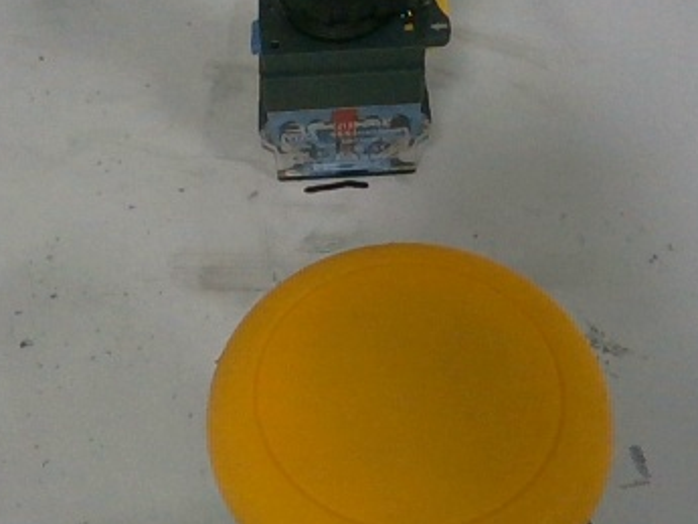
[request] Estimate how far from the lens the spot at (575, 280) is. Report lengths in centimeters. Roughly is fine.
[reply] 17
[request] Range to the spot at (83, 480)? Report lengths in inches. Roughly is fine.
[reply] 6
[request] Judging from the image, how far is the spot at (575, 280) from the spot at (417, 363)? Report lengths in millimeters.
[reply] 109
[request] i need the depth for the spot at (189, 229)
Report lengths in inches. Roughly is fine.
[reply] 7
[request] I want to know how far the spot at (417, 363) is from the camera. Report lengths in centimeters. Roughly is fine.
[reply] 7
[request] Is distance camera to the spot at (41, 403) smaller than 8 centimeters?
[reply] no
